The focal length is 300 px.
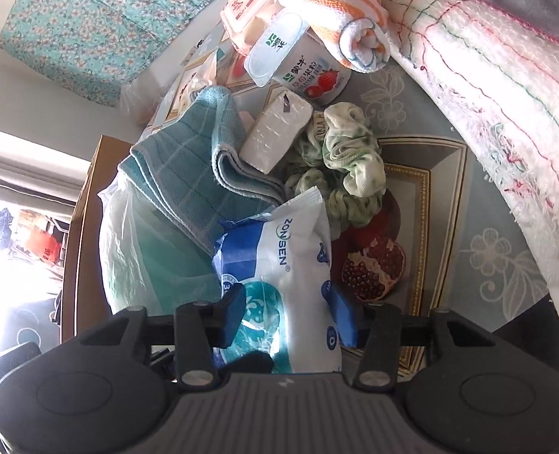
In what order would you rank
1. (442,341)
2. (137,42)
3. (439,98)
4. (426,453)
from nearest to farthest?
(426,453) < (442,341) < (439,98) < (137,42)

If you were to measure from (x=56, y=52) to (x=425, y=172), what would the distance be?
7.188 feet

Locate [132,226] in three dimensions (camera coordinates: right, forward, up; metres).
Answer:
(-0.122, 0.228, 0.000)

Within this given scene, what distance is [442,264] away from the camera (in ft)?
0.46

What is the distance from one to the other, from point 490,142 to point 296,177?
0.12 meters

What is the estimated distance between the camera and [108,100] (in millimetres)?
1740

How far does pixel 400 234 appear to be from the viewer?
0.16 metres

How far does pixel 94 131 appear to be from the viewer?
160.3 centimetres

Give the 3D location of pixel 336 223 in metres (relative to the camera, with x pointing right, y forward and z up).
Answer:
(0.034, 0.174, 0.002)

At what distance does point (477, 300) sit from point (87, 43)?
7.029 ft

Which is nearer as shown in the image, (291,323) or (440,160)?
(291,323)

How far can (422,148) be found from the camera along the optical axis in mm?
159

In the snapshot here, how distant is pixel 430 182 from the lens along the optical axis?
0.500ft

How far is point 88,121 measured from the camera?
1600 millimetres

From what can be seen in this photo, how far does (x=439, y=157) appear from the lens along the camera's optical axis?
150 mm

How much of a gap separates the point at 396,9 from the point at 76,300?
0.40 m

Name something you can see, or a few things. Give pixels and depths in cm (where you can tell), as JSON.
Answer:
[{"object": "cardboard box", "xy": [85, 216]}, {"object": "desk", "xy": [483, 264], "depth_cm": 12.1}, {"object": "teal floral cloth", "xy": [93, 27], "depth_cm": 125.9}]

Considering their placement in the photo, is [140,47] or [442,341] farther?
[140,47]
